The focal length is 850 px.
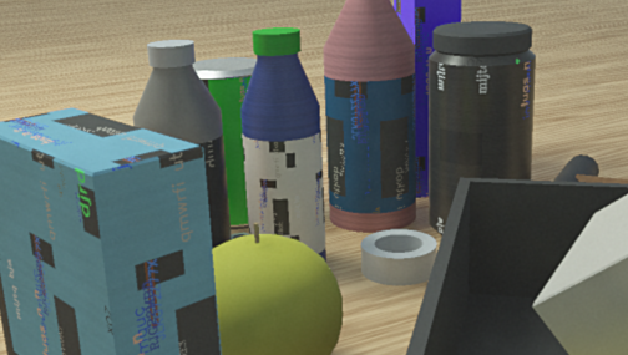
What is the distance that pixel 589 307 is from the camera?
31.5 centimetres

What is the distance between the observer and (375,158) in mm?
612

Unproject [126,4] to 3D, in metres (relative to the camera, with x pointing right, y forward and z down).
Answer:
(-0.511, 2.325, -0.471)

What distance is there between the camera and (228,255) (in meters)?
0.41

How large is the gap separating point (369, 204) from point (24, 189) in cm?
37.0

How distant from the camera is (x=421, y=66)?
2.187 ft

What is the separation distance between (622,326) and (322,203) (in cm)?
27.0

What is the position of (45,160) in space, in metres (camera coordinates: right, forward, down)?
(-0.082, 0.260, -0.005)

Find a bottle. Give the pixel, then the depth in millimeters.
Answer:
(283, 142), 525 millimeters

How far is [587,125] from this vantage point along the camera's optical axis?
0.90 meters

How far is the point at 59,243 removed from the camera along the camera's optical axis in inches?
10.55

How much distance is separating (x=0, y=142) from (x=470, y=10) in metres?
1.69

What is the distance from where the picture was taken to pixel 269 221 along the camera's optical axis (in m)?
0.54

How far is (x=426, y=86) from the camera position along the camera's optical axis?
0.67m
